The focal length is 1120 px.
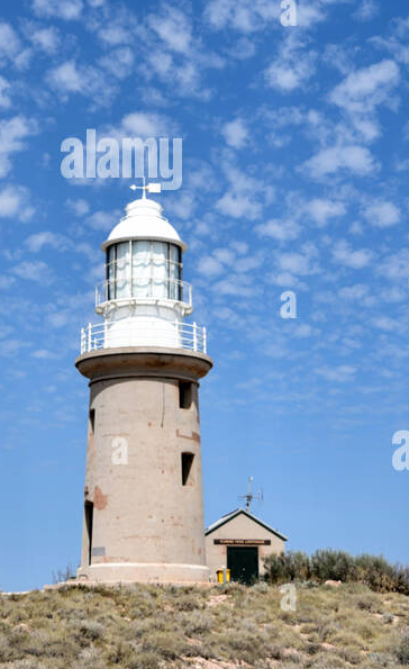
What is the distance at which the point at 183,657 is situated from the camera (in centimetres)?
2043

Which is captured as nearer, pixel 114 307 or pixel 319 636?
pixel 319 636

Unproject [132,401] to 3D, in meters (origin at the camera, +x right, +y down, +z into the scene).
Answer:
(-2.00, 1.84, 30.66)

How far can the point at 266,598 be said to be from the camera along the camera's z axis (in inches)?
1113

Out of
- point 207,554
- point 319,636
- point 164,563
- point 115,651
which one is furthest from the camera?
point 207,554

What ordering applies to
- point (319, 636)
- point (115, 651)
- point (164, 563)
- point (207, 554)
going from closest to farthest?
point (115, 651) < point (319, 636) < point (164, 563) < point (207, 554)

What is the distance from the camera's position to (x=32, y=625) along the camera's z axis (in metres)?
21.0

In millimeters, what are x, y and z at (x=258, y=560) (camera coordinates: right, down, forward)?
(2073, 8863, 45572)

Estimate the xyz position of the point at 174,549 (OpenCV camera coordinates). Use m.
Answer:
(-0.84, 5.72, 30.71)

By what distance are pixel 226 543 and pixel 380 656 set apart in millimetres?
23924

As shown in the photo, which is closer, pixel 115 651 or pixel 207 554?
pixel 115 651

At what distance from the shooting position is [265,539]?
4628 centimetres

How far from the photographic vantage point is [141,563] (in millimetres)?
29965

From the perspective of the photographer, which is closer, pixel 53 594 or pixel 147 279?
pixel 53 594

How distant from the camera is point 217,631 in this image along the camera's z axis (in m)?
22.9

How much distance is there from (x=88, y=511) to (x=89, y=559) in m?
1.33

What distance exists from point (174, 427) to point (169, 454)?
742 millimetres

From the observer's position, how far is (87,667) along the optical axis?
18.0m

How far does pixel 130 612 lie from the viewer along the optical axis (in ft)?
78.0

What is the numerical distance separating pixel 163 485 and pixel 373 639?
8.17m

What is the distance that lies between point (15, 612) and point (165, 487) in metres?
8.91

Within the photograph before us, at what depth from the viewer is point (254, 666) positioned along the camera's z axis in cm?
2064

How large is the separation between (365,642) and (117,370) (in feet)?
34.6
